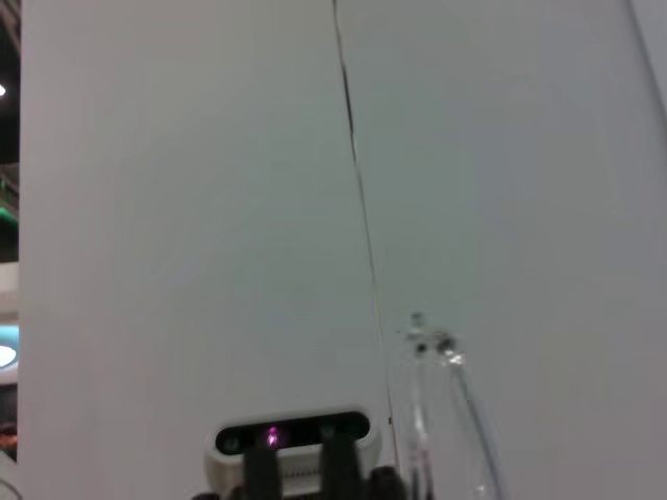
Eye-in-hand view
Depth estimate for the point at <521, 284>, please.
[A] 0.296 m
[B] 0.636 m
[B]
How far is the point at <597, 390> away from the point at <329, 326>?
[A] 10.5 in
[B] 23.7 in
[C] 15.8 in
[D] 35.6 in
[A]
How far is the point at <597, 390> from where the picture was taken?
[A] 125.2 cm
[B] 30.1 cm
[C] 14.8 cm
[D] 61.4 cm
[D]
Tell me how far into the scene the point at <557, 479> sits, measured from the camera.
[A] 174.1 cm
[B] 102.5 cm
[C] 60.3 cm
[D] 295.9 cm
[C]
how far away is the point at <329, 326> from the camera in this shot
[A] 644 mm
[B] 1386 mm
[A]
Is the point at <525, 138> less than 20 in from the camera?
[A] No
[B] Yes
[A]
